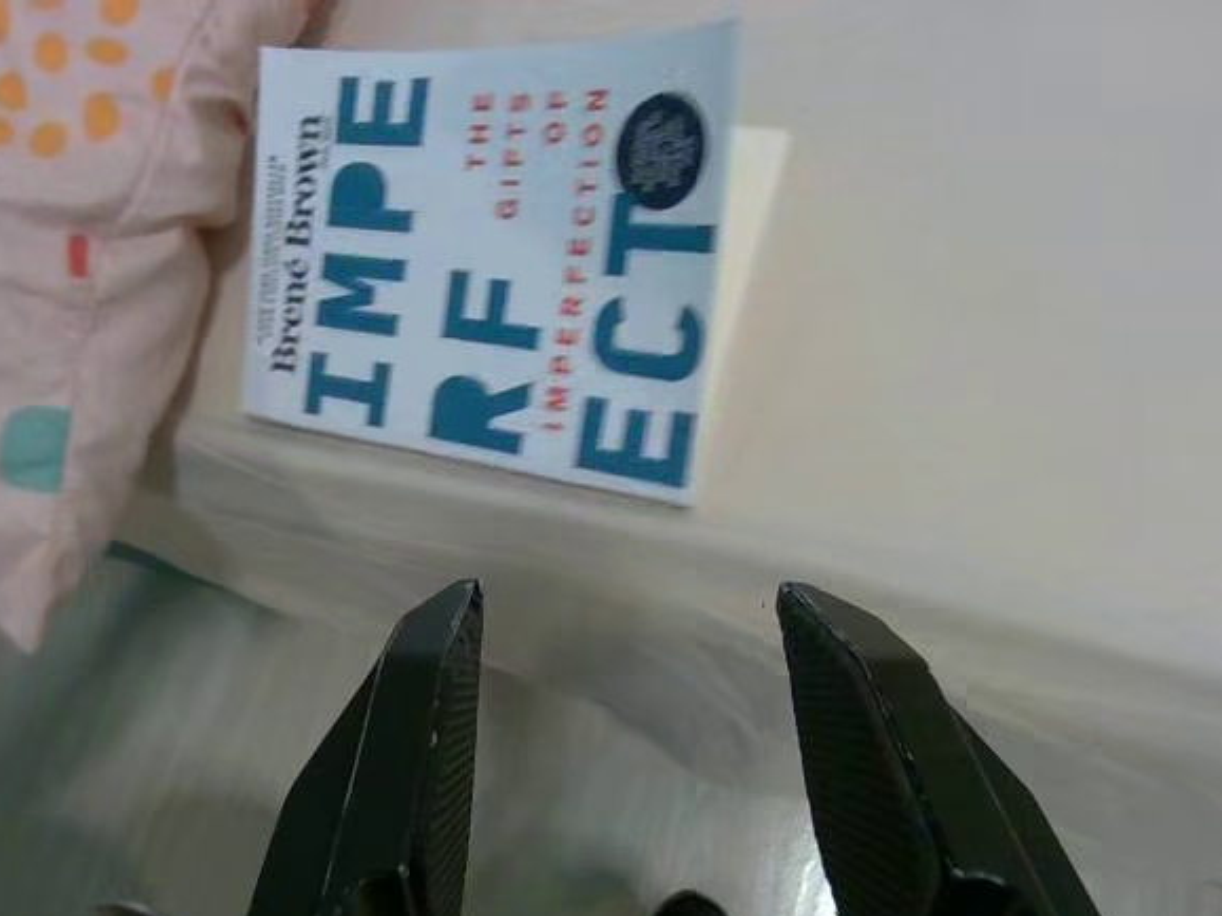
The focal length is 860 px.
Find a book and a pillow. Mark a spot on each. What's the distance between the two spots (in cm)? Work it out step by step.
Book: at (488, 222), depth ≈ 32.2 cm
Pillow: at (66, 148), depth ≈ 32.0 cm
Offset across the image ≈ 15.9 cm
Depth offset = 32.2 - 32.0 = 0.2 cm
Straight-line distance = √(offset across the image² + depth offset²) = √(15.9² + 0.2²) = 15.9 cm
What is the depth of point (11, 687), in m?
0.883
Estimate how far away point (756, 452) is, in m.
0.276
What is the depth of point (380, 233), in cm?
34.0
